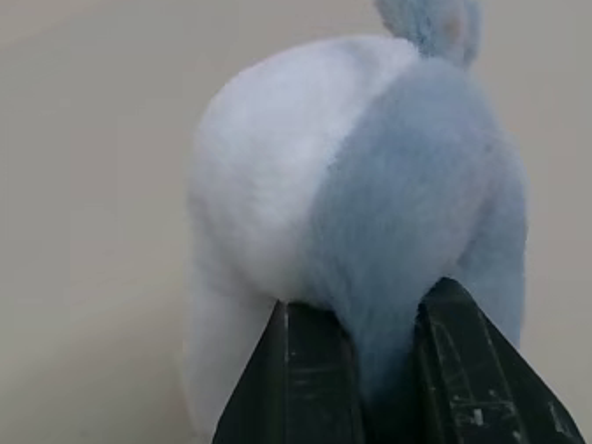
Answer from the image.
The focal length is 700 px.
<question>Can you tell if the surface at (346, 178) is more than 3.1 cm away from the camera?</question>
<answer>Yes</answer>
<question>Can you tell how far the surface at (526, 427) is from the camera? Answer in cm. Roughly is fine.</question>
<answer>6 cm</answer>
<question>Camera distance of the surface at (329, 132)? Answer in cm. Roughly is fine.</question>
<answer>8 cm</answer>
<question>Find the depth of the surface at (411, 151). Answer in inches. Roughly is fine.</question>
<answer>3 in</answer>
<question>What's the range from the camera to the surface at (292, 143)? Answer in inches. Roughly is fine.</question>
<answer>3 in</answer>
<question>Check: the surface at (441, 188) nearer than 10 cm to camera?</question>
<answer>Yes</answer>
